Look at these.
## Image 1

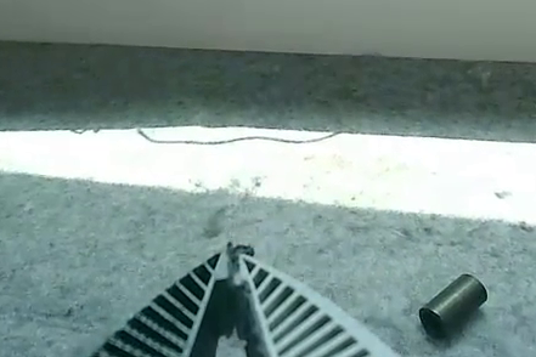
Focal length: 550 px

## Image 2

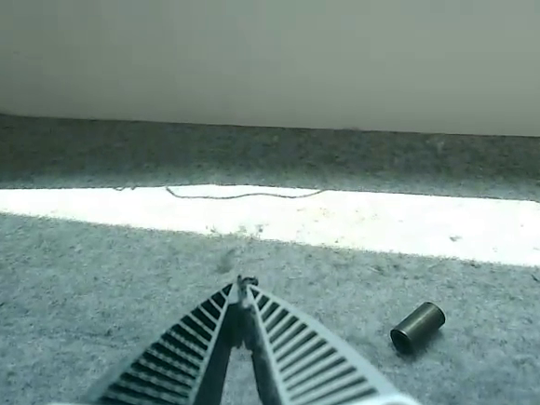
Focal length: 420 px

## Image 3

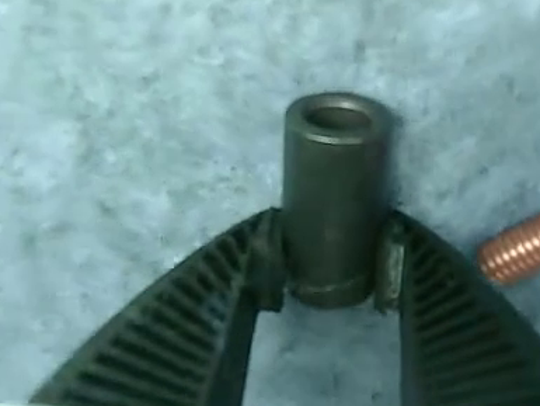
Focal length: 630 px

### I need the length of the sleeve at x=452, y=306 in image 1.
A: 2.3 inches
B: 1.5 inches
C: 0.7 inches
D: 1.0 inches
B

